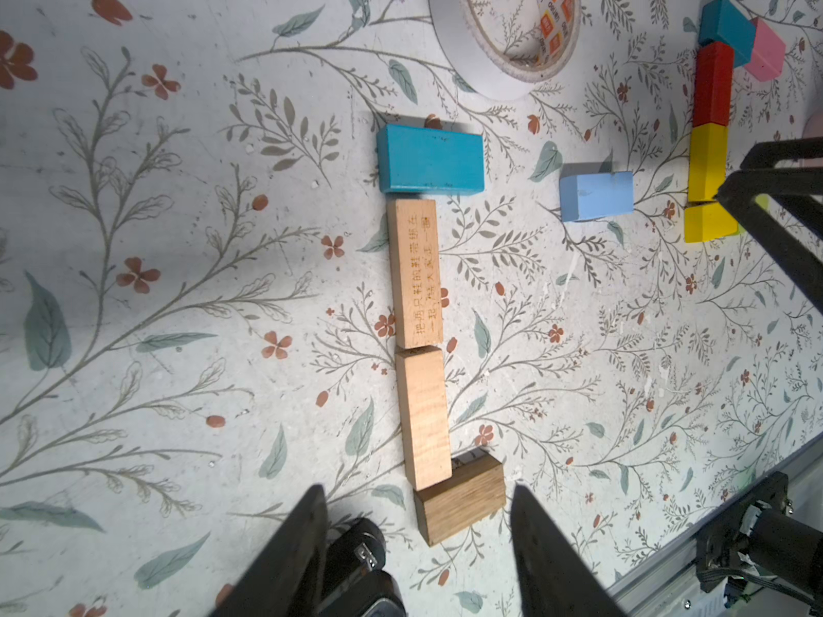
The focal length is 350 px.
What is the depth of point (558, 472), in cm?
27.0
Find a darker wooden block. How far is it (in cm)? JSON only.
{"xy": [459, 498], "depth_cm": 21.0}
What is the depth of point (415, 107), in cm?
19.0
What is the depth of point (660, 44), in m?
0.275
